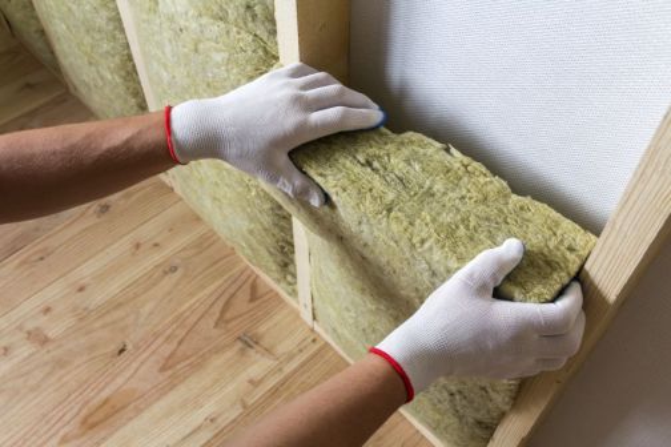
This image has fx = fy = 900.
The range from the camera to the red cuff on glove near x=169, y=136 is 887 mm.
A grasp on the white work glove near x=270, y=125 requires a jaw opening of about 111 mm.
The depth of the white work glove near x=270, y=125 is 850 mm.
